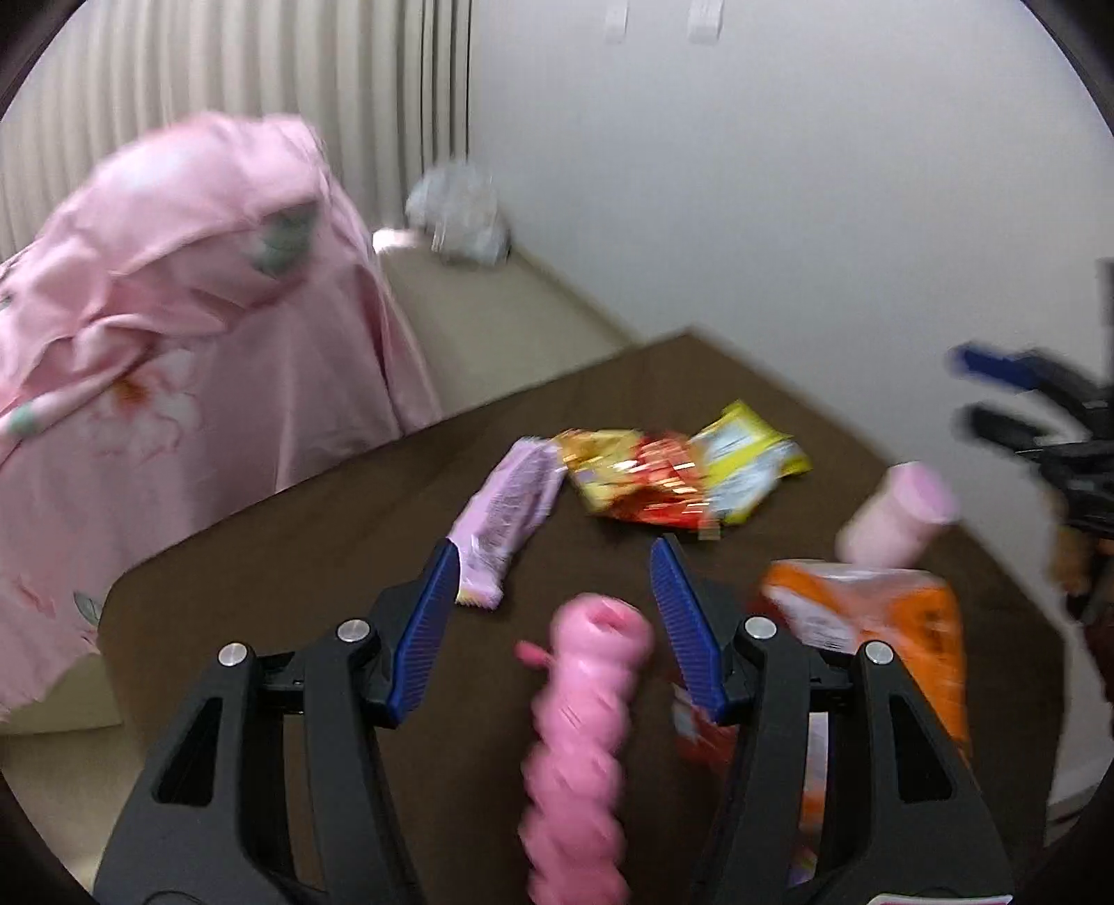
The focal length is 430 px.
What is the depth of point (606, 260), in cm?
116.0
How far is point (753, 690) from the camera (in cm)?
6.0
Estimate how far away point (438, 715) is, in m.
0.143
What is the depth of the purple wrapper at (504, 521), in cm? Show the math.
True size ≈ 3.5 cm
Edges: (469, 501), (531, 536)
Apparent size = √((531 - 469)² + (536 - 501)²) = 71 px
Distance from the camera = focal length · true size / apparent size = 430 · 3.5 / 71 = 21.2 cm
